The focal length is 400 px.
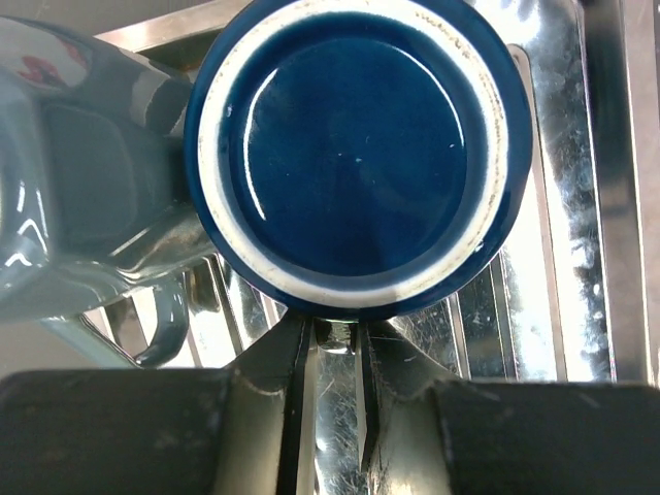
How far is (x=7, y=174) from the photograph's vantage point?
0.243 ft

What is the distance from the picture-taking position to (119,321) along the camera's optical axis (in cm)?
20.0

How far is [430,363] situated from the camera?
0.264 feet

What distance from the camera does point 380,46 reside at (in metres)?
0.088

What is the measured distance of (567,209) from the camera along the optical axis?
0.173 meters

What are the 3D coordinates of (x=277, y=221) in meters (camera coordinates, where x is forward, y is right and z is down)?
(0.099, -0.014, -0.007)

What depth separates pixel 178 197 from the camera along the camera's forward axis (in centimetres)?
11.0

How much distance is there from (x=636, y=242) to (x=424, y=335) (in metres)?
0.100

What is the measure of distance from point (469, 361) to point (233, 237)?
14.2 centimetres

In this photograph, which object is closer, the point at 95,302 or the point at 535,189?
the point at 95,302

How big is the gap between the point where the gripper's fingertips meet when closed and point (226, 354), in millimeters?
84

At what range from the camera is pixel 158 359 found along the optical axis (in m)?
0.166

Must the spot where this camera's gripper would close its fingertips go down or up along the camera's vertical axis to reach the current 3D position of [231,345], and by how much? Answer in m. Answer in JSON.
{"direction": "down", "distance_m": 0.030}

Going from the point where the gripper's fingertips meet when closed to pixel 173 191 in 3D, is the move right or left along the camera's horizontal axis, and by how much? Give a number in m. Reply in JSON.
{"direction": "left", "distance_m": 0.044}

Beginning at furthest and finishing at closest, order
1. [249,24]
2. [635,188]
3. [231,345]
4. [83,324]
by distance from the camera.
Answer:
1. [231,345]
2. [635,188]
3. [83,324]
4. [249,24]

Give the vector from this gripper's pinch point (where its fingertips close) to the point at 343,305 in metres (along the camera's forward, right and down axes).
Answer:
(-0.051, 0.001, -0.005)

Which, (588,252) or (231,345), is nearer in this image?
(588,252)

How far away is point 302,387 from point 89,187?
6.1 cm

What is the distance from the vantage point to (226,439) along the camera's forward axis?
4.0cm

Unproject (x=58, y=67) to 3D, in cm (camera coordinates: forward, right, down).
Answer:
(8.5, -5.9, -3.8)

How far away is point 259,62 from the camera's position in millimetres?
90

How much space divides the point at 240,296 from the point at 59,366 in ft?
0.365

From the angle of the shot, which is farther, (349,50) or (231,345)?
(231,345)

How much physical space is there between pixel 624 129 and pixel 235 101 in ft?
0.516

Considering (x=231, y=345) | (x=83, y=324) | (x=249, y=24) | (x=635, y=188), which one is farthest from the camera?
(x=231, y=345)

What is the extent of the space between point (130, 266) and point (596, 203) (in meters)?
0.180

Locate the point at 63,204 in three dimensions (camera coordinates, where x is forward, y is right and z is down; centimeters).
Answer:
(8.0, -5.4, -0.9)
